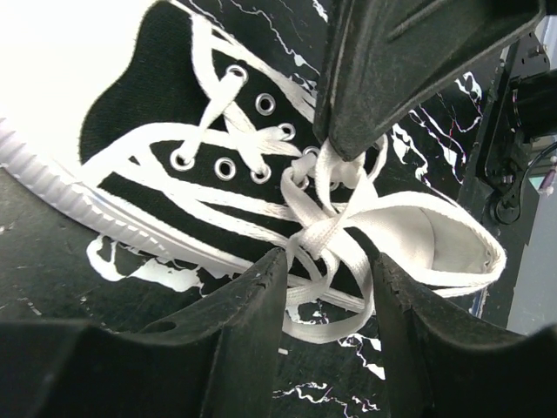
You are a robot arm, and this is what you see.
What is the depth value of the shoe, in cm?
13.6 cm
Estimate the left/right move needed to align the gripper with the shoe. I need it in cm.
Left by 6.8 cm
